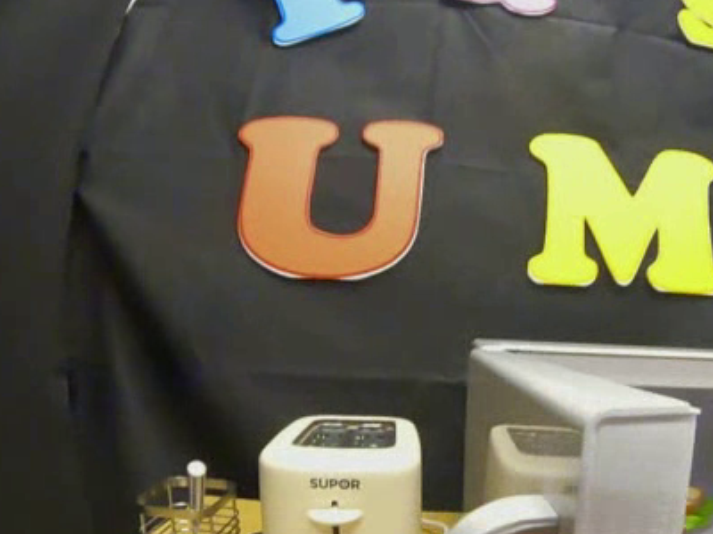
1. Compute the depth difference, the point at (614,312) minus the toaster at (341,522). In inches, please. Digits only.
18.4
2. Distance from the point at (485,116) to the toaster at (341,522), in inches? Digits only.
30.4
3. Not the pixel distance, the real one: how far is the point at (168,159) from the point at (122,248), in inches? Digits only.
6.8
4. How far do you reckon the point at (614,312) is from the point at (72,253), in inches? Digits only.
33.8
5. Estimate the real-world distance between the point at (426,178) and the point at (606,196). In inches, please. Digits only.
11.5
6. Work out how far the point at (72,253) is from the camera's viewpoint. In inches, please. Digits only.
32.6
